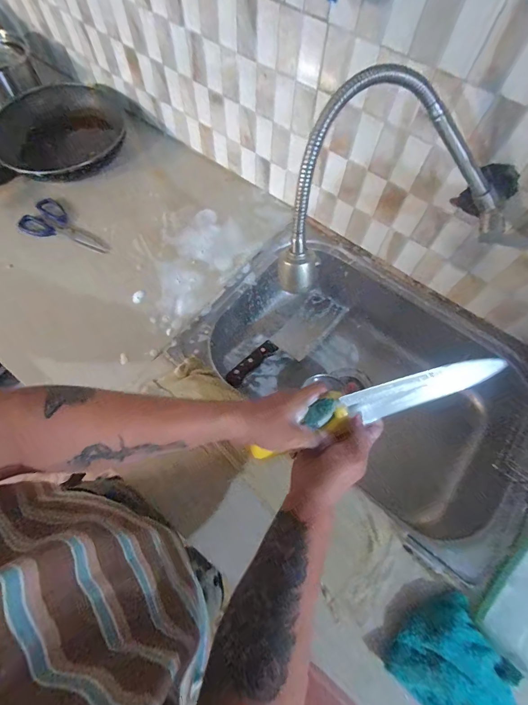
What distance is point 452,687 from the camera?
1.273ft

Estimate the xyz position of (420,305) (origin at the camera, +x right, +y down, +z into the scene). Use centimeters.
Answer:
(30.9, -9.4, 65.0)

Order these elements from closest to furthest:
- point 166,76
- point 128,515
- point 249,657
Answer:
point 249,657, point 128,515, point 166,76

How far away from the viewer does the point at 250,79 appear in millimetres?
541

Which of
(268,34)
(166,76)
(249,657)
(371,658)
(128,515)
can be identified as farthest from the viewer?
(166,76)

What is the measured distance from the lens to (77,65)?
0.771 meters

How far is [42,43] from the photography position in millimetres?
765

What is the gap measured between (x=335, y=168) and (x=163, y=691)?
68.9cm

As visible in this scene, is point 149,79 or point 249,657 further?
point 149,79

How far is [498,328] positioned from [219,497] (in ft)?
1.821

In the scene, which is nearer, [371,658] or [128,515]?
[128,515]

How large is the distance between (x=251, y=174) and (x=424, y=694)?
0.874 m

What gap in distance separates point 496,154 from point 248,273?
411 millimetres

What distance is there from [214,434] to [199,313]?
29.1cm

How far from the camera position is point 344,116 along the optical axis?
0.491 meters

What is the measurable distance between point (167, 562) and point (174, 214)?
628mm

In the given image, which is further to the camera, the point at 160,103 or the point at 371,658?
the point at 160,103

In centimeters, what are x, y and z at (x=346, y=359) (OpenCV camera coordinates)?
(18.8, 1.6, 74.8)

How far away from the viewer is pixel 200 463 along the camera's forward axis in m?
0.499

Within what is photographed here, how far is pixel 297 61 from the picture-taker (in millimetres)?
479

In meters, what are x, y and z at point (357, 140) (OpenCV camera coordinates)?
(0.143, -0.325, 0.506)

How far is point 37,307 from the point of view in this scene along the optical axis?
798mm

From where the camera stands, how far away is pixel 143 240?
0.662 m
